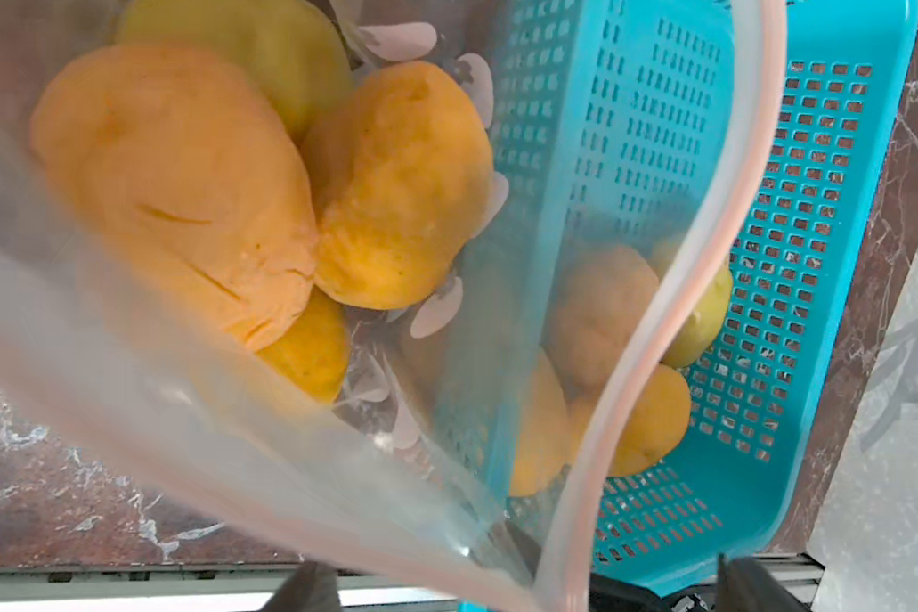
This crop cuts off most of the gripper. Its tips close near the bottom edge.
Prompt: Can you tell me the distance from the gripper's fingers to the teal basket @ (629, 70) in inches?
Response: About 12.8 inches straight-line.

